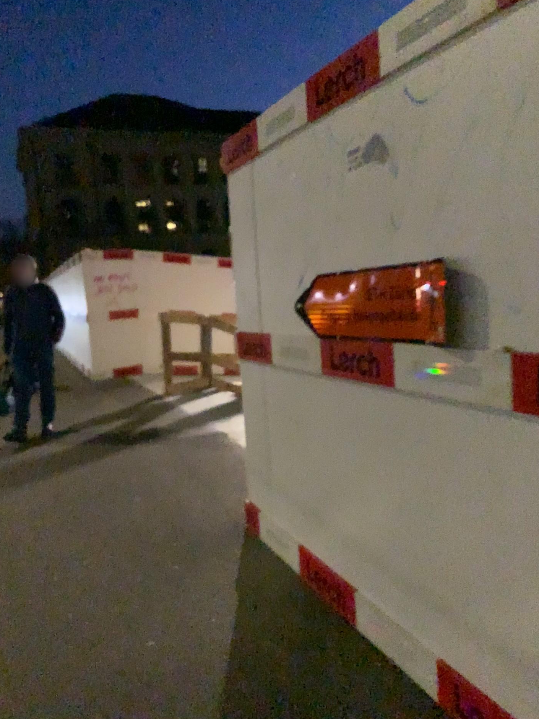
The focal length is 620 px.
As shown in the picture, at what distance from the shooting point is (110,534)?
350cm

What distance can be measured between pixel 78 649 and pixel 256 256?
189 cm

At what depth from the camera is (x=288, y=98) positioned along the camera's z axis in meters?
2.52

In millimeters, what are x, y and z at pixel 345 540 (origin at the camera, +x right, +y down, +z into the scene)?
(304, 723, 2475)

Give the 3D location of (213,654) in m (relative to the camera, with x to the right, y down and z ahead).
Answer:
(-0.21, 1.09, 2.30)

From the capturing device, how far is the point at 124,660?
7.56 feet

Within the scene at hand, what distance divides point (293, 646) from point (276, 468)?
919 mm

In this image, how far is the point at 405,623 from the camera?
6.90 ft

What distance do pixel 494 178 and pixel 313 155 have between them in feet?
3.22

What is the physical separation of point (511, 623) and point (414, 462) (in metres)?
0.53

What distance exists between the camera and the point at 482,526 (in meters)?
1.71

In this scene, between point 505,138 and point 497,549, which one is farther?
point 497,549

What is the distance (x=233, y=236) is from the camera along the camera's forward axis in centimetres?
331

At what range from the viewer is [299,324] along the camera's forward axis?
2675mm

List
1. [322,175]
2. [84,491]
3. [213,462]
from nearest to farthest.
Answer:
[322,175] < [84,491] < [213,462]

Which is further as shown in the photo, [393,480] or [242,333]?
[242,333]

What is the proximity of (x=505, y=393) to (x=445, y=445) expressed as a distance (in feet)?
1.10

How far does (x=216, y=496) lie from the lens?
401cm

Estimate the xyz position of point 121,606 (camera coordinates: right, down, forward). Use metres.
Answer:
(-0.64, 1.07, 2.69)

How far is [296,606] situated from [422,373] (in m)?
1.26

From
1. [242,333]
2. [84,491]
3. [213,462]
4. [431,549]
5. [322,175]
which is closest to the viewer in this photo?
[431,549]

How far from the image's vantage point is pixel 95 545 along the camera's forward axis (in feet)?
11.0
